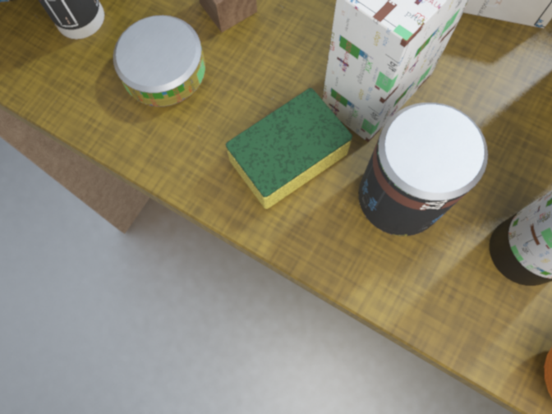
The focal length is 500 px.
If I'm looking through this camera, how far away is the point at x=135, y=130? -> Approximately 48 cm.
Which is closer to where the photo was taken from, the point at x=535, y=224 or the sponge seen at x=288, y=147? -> That would be the point at x=535, y=224.
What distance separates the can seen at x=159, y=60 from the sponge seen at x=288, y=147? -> I'd say 15 cm.
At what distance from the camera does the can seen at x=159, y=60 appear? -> About 46 cm.
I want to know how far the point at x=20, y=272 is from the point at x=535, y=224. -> My estimate is 122 cm.
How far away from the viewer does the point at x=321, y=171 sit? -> It's roughly 46 cm from the lens.
